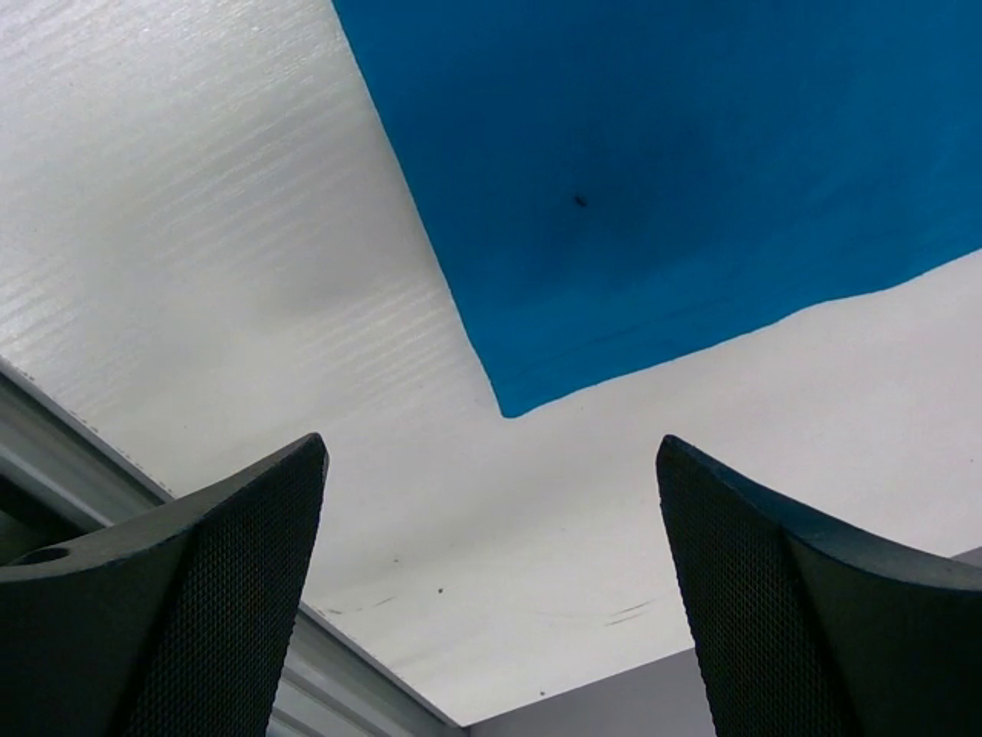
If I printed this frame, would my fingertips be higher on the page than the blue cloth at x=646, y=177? No.
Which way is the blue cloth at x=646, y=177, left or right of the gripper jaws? right
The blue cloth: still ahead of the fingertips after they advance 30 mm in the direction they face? Yes.
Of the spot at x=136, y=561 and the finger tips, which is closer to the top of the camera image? The finger tips.
